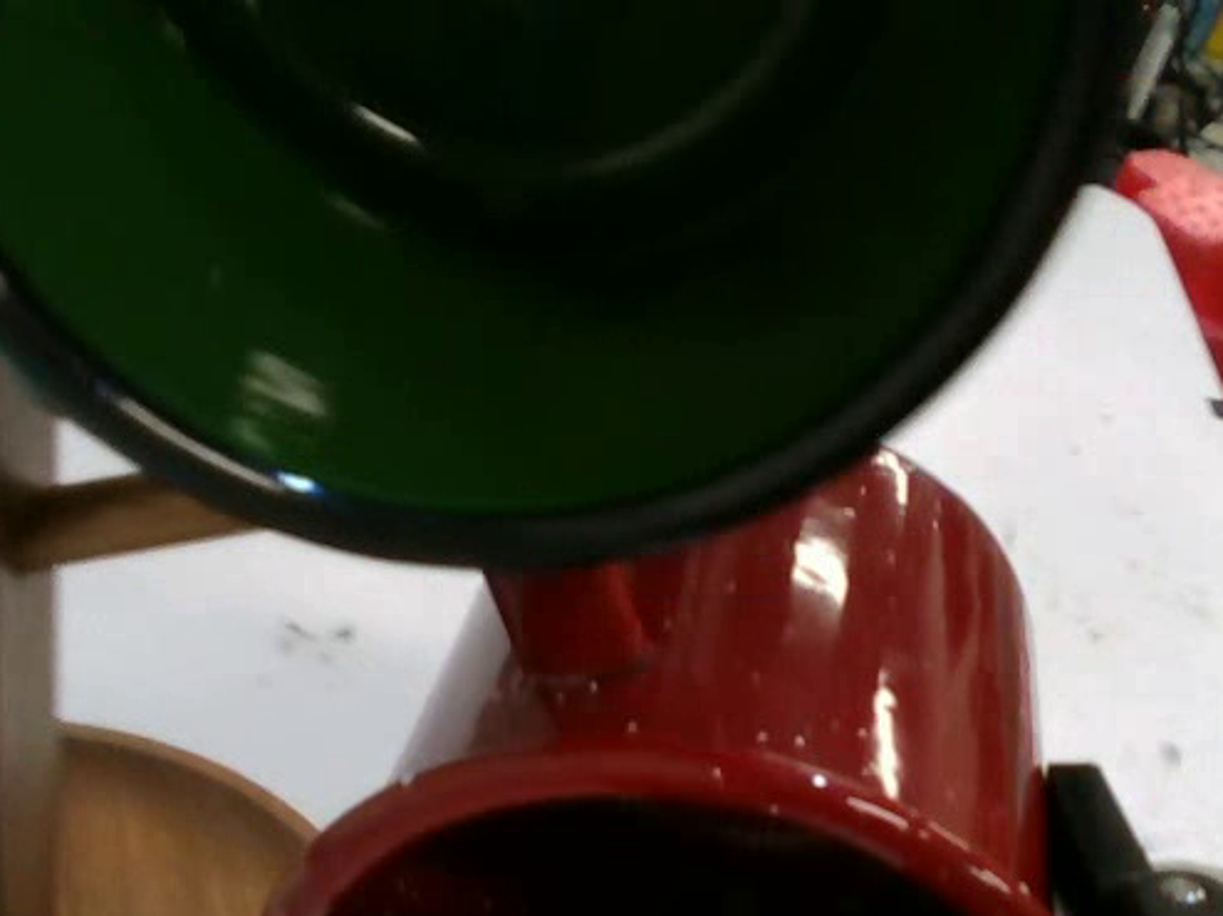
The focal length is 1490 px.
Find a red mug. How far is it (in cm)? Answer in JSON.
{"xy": [756, 729], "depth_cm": 13.2}
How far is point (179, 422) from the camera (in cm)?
10.6
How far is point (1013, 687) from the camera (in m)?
0.170
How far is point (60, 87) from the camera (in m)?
0.111
